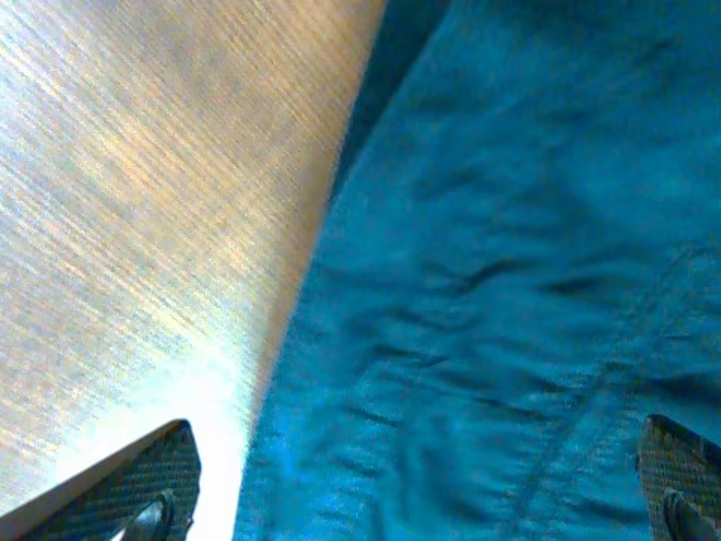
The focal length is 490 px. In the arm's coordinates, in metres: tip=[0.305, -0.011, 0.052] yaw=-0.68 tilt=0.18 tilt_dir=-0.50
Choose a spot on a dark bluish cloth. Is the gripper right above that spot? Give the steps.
Dark bluish cloth: at (609, 254)
Spot straight below the gripper: (383, 291)
Error right in the picture ≈ 0.076 m
Error up in the picture ≈ 0.008 m
Picture right, in the arm's axes = (cos(yaw), sin(yaw)) = (cos(-0.68), sin(-0.68)) = (0.778, -0.629)
Picture up, in the arm's axes = (-sin(yaw), cos(yaw)) = (0.629, 0.778)
Move = error right × picture right + error up × picture up = 0.076 × (0.778, -0.629) + 0.008 × (0.629, 0.778) = (0.064, -0.042) m
Target = tip + move = (0.305, -0.011) + (0.064, -0.042) = (0.369, -0.053) m
Distance to move = √(0.064² + (-0.042)²) = 0.077 m
Lined up (within 0.02 m)? 0.077 ≥ 0.02, so no
